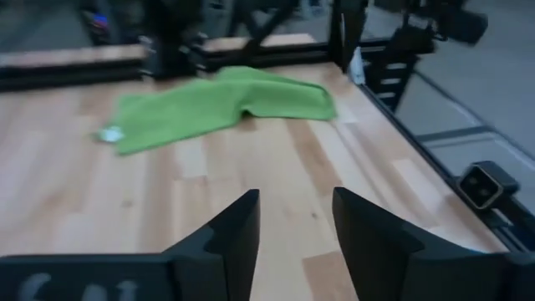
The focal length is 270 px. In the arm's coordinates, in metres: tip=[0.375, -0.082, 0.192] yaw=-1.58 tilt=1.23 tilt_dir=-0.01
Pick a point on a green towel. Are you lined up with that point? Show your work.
Green towel: pixel (199, 108)
Where the gripper would land, going straight down: below the picture
Error right in the picture ~ -0.130 m
Error up in the picture ~ 0.332 m
Picture right, in the arm's axes = (cos(yaw), sin(yaw)) = (cos(-1.58), sin(-1.58)) = (-0.009, -1.000)
Picture up, in the arm's axes = (-sin(yaw), cos(yaw)) = (1.000, -0.009)
Move = error right * picture right + error up * picture up = -0.130 * (-0.009, -1.000) + 0.332 * (1.000, -0.009) = (0.333, 0.127) m
New position = tip + move = (0.375, -0.082) + (0.333, 0.127) = (0.708, 0.045) m
Distance to move = sqrt(0.333**2 + 0.127**2) = 0.356 m
Lined up (within 0.02 m)? 0.356 >= 0.02, so no
